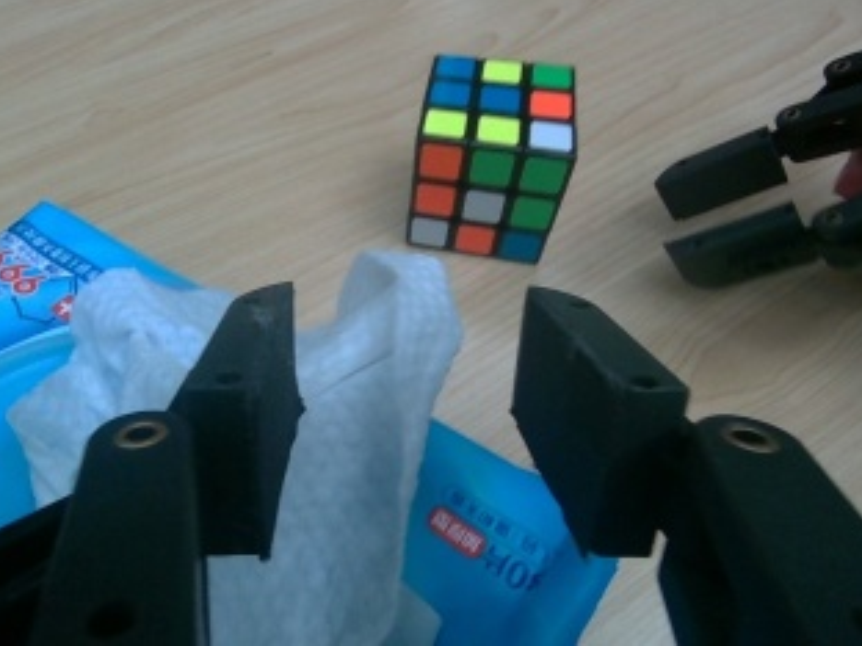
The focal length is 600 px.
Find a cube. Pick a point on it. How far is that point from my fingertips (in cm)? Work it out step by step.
Where the fingertips would meet: at (404, 355), depth ~ 11.4 cm
Cube: at (498, 128), depth ~ 21.2 cm
Ahead = object depth - fingertip depth = 21.2 - 11.4 = 9.8 cm
Right of the fingertips ~ 4.2 cm
Down from the fingertips ~ -7.4 cm
Distance = sqrt(ahead**2 + right**2 + down**2) = sqrt(9.8**2 + 4.2**2 + (-7.4)**2) = 13.0 cm
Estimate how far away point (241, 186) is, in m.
0.283
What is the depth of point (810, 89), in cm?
31.2
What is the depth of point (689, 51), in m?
0.337
